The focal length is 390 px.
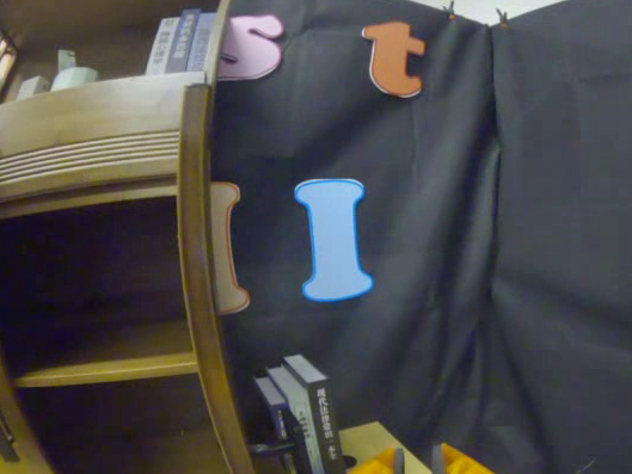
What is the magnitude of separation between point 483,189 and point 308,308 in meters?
0.54

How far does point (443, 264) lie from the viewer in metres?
0.85

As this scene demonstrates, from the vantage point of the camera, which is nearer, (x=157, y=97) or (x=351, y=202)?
(x=157, y=97)

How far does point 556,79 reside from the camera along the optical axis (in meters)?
0.74

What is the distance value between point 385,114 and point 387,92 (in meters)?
0.07

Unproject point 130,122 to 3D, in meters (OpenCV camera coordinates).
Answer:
(-0.207, -0.145, 0.364)

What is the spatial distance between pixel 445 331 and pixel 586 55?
857mm

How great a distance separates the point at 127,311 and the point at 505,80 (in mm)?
1112

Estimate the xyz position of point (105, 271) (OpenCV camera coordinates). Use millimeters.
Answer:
(-403, 54, 644)

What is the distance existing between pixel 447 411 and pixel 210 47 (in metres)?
0.99

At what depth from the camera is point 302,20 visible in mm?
855

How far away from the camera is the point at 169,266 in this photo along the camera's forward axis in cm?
67.6

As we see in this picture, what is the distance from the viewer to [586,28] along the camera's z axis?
64.5 cm

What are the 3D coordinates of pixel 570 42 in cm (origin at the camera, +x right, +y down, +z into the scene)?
(58.0, -60.6, 69.6)

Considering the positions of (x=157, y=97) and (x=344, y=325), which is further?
(x=344, y=325)

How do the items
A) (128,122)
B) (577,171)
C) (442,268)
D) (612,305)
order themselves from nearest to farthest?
(128,122) → (612,305) → (577,171) → (442,268)

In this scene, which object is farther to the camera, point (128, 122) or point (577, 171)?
point (577, 171)

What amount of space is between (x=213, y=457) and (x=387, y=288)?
1.743 ft

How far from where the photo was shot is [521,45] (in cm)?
85.6

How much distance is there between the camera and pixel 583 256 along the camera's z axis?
2.067 ft

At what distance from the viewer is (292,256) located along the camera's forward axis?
0.78 m

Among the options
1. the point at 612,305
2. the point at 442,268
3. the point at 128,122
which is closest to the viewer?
the point at 128,122

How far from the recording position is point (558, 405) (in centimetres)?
62.3
